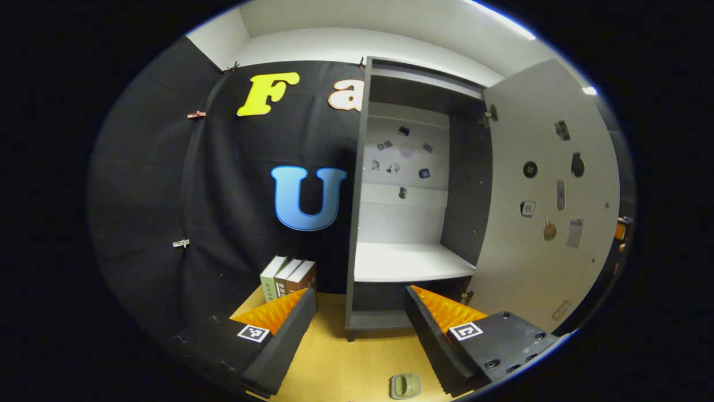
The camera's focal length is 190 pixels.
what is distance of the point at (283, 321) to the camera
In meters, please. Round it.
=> It's 0.09m away.
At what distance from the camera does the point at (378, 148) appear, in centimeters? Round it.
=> Roughly 68cm from the viewpoint.
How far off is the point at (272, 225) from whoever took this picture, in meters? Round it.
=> I'd say 0.75m.
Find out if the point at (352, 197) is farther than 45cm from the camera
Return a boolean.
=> true
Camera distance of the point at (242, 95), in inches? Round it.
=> The depth is 25in.
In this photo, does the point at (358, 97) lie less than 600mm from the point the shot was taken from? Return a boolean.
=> false
